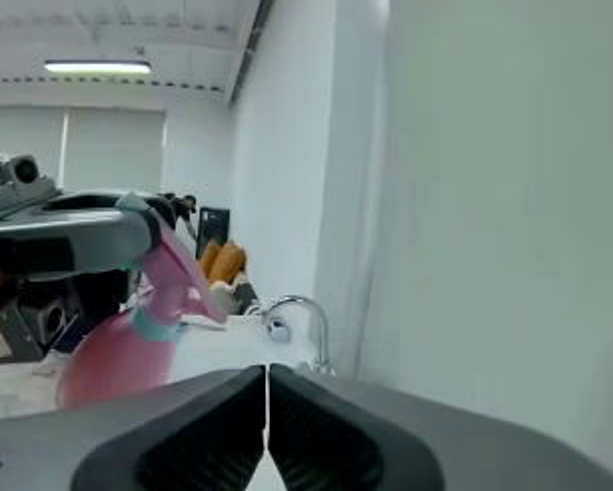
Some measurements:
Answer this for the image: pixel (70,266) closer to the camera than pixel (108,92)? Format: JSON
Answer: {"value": true}
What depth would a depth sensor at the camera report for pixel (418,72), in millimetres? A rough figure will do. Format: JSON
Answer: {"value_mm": 722}
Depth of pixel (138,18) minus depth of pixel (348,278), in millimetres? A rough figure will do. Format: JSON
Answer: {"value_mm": 1059}
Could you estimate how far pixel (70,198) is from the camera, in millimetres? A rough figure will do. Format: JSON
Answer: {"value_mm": 174}
